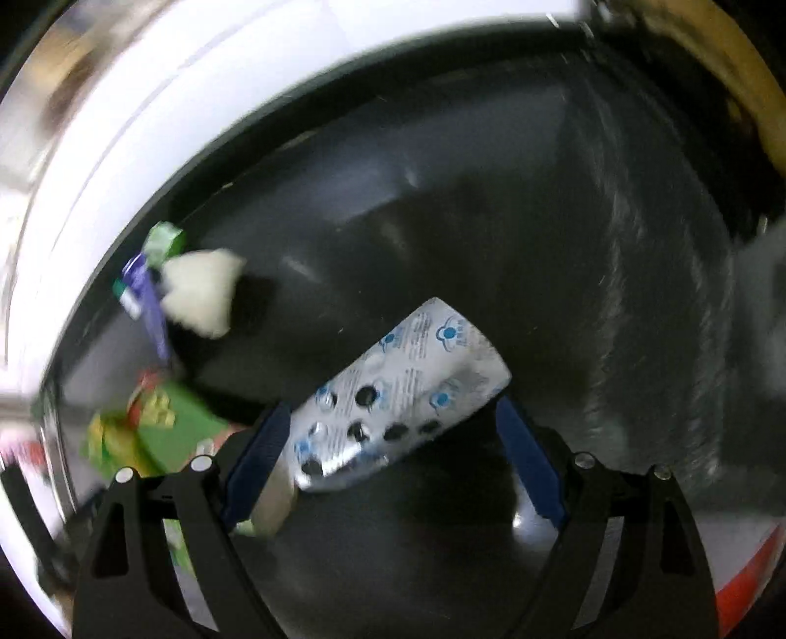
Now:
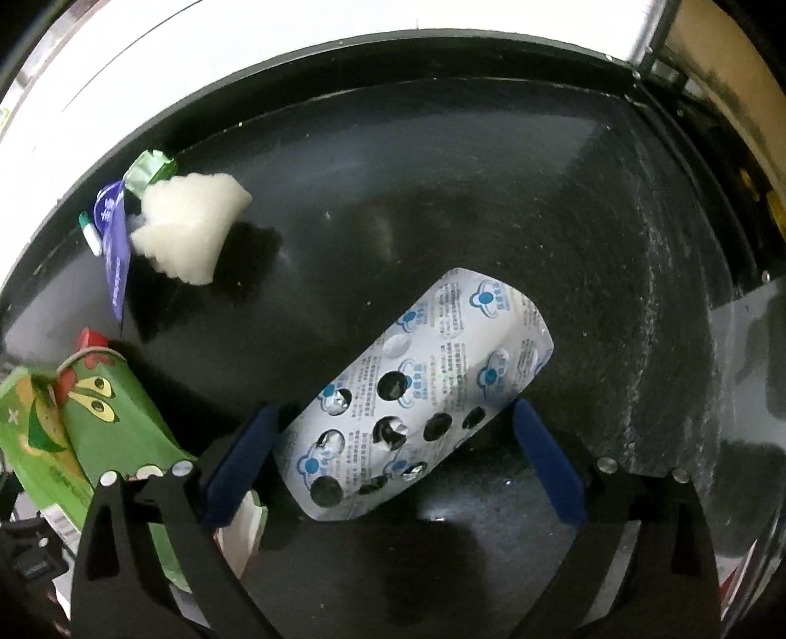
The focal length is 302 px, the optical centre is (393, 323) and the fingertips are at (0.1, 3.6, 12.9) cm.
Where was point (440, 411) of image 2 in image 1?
[398, 422]
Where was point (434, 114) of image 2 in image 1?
[393, 132]
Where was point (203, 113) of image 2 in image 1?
[194, 184]
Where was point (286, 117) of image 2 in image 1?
[263, 170]
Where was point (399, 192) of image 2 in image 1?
[374, 220]
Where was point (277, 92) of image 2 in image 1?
[250, 150]
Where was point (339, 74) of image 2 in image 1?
[296, 122]
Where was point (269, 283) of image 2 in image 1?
[275, 319]
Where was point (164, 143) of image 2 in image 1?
[170, 213]
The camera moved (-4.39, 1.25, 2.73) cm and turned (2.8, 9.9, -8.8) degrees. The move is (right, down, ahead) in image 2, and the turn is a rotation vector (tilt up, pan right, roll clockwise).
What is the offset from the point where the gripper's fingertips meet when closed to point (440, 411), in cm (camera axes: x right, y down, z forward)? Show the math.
Same point in image 1: (398, 422)
Lens distortion: small
Without the rotation = (398, 422) rotated by (-2.8, -9.9, 8.8) degrees = (328, 436)
Parallax in x = 328 - 440 = -112 px
Pixels from centre = 328 - 393 = -65 px
Depth = (focal length * move right - pixels from centre * move ahead) / parallax = (302 * (-4.39) - (-65) * 2.73) / (-112) = (-1325.78 - (-177.45)) / (-112) = -1148.33 / (-112) = 10.3 cm
Right of the camera = (x - centre x) * depth / focal length = (440 - 393) * 10.3 / 302 = 1.6 cm
Down from the camera = (y - centre y) * depth / focal length = (411 - 323) * 10.3 / 302 = 3.0 cm
Offset = (right, down, depth) - fingertips = (1.6, 3.0, 10.3) - (0.1, 3.6, 12.9) = (1.5, -0.6, -2.6) cm
Between the fingers? maybe
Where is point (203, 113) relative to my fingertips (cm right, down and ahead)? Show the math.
Same point in image 1: (194, 184)
Lens distortion: too large to triangulate
Estimated depth: about 15.1 cm
Right of the camera: about -14.4 cm
Down from the camera: about -15.9 cm
Offset = (right, down, depth) - fingertips = (-14.4, -15.9, 15.1) - (0.1, 3.6, 12.9) = (-14.5, -19.5, 2.2) cm
Between the fingers? no
